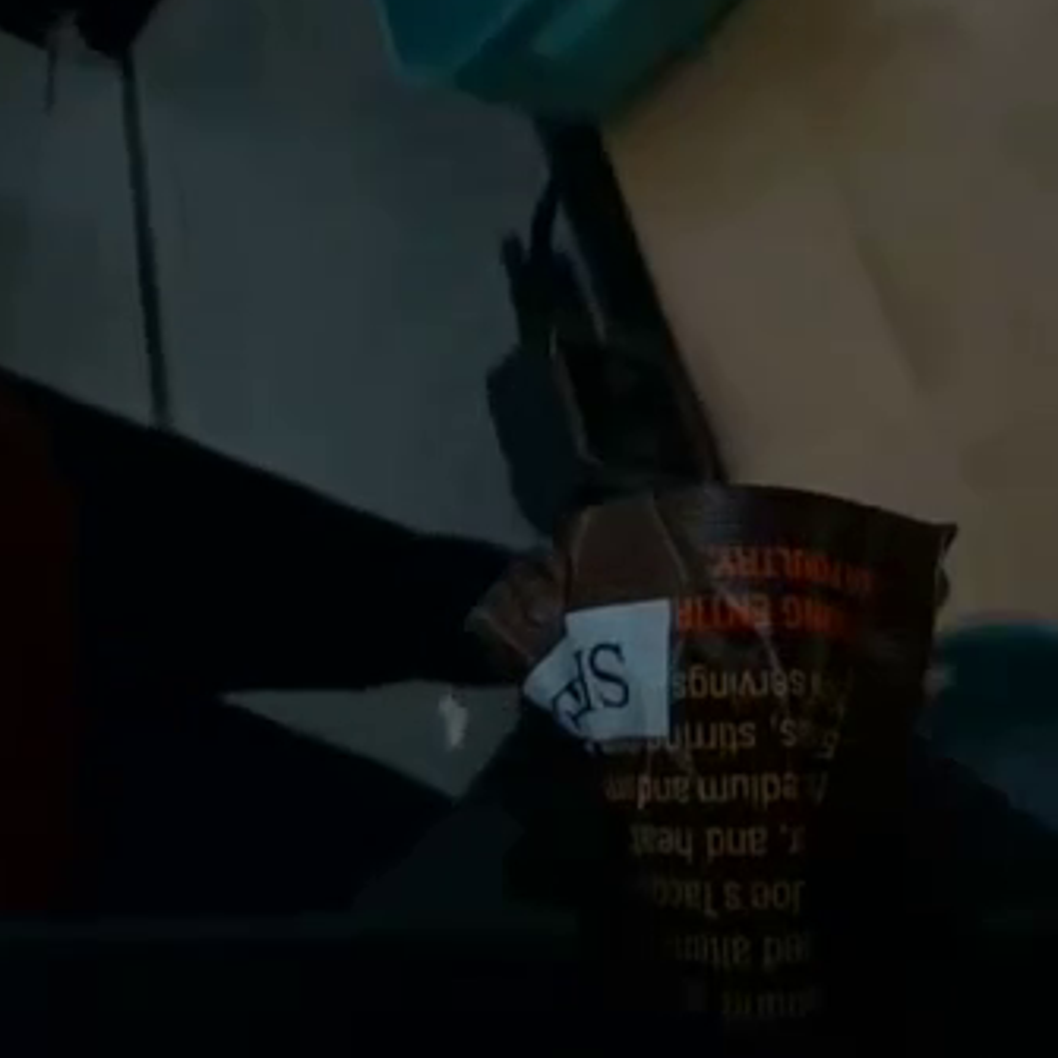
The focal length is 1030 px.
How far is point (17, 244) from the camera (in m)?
2.951
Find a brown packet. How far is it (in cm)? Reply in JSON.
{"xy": [712, 630], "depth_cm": 8.3}
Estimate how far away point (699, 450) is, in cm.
26.2
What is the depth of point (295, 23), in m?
2.014
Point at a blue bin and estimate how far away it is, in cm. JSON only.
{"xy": [544, 30], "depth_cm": 26.4}
